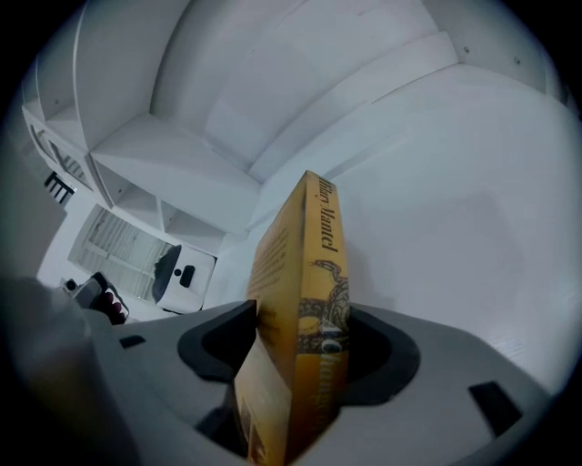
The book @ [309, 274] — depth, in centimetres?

around 6.9 cm

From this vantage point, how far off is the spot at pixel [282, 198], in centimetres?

around 30.4 cm

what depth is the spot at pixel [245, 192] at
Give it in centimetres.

around 42.6 cm

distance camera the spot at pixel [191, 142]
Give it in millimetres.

around 326 mm

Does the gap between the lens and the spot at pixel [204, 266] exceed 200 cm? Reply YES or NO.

NO

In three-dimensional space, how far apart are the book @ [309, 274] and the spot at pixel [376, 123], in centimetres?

around 27.8 cm

